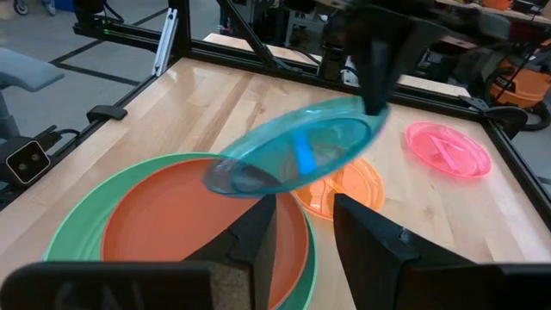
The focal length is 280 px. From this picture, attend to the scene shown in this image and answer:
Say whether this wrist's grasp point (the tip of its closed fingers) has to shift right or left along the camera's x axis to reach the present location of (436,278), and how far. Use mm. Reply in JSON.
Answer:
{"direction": "right", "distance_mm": 17}

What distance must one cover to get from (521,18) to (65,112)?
3.551 m

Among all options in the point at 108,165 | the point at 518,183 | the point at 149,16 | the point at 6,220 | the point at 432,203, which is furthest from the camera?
the point at 149,16

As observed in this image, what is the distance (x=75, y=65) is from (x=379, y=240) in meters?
2.745

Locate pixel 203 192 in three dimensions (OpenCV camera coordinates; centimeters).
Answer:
(-8.6, 4.2, 32.8)

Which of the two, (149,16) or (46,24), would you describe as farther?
(149,16)

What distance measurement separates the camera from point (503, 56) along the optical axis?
8.374 feet

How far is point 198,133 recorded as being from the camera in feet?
1.553

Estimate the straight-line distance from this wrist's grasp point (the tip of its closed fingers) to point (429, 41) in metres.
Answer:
0.190

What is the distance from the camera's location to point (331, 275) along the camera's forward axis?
31.9 centimetres

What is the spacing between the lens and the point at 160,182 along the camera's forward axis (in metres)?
0.313

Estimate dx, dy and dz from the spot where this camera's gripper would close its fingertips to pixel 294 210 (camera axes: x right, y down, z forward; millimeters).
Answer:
(10, 42, 206)

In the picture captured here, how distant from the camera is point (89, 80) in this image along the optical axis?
2042 mm

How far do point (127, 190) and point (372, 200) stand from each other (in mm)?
327

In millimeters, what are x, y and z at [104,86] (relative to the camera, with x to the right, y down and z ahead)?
(-1253, -510, 2012)

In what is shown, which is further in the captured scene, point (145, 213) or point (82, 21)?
point (82, 21)

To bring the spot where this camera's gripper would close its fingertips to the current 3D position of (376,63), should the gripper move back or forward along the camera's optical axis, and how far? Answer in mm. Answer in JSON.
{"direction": "forward", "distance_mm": 113}

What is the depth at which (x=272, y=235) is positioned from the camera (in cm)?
8.8

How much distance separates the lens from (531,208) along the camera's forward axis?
0.451 meters

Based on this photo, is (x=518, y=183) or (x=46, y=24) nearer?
(x=518, y=183)

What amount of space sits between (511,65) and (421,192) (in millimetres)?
2867

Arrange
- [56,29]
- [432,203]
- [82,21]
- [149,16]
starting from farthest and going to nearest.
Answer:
1. [149,16]
2. [56,29]
3. [82,21]
4. [432,203]

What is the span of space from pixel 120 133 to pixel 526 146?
2915mm

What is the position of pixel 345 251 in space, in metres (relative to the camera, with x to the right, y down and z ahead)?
(0.022, 0.031, 0.091)

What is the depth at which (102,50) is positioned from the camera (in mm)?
2434

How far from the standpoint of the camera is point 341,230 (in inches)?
3.70

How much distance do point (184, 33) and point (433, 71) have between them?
8.758ft
